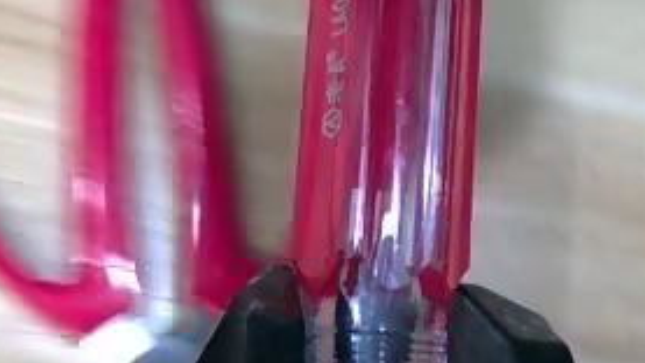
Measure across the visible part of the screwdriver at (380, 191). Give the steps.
Real size ≈ 2.5 cm
Edge pixels: (297, 187), (471, 196)
Apparent size = √((471 - 297)² + (196 - 187)²) = 174 px
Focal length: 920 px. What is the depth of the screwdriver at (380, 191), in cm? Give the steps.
Distance = focal length · real size / apparent size = 920 · 2.5 / 174 = 13.2 cm
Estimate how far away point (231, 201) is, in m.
0.174
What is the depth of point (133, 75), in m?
0.177
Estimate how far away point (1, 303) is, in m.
0.164
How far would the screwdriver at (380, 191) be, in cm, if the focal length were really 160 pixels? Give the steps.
Distance = focal length · real size / apparent size = 160 · 2.5 / 174 = 2.3 cm
